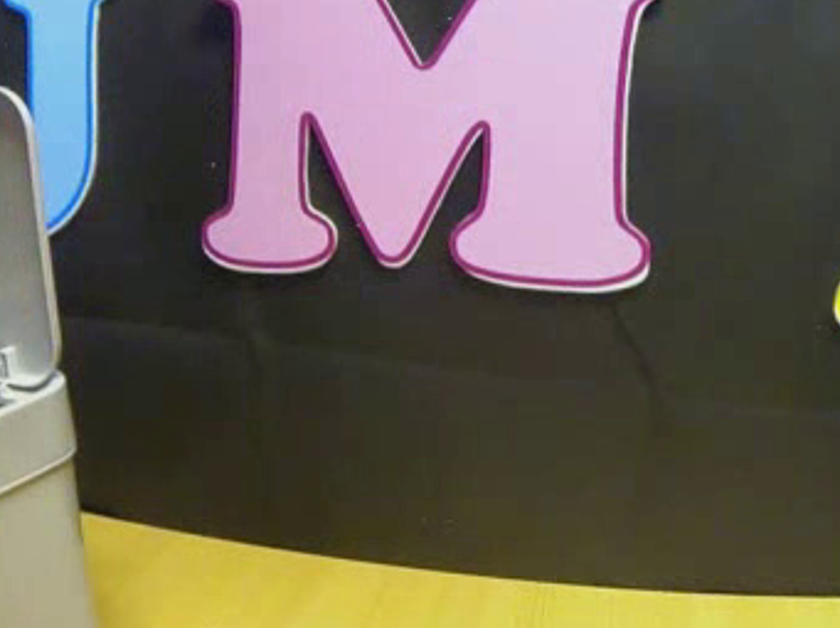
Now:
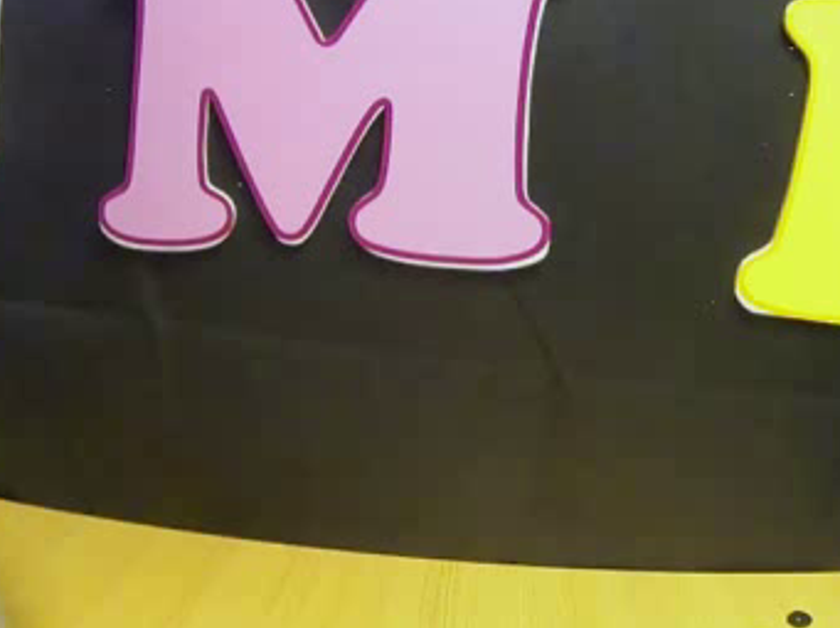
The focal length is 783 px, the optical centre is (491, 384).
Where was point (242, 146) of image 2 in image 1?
[343, 169]
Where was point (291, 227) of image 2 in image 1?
[393, 250]
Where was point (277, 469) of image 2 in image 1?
[378, 488]
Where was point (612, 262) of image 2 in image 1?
[712, 283]
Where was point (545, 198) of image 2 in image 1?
[644, 219]
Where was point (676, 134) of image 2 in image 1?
[773, 153]
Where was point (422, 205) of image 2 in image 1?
[522, 227]
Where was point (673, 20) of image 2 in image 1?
[766, 39]
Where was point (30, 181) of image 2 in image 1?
[135, 202]
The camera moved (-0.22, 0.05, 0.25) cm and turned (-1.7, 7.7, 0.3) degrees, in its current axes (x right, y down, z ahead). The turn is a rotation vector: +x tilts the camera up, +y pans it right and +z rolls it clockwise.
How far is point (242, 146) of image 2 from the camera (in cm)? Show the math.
In image 1: (343, 169)
Lens distortion: too large to triangulate
Depth by eye ≈ 52.1 cm
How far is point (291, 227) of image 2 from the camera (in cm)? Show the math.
In image 1: (393, 250)
Lens distortion: too large to triangulate
Depth by eye ≈ 54.9 cm
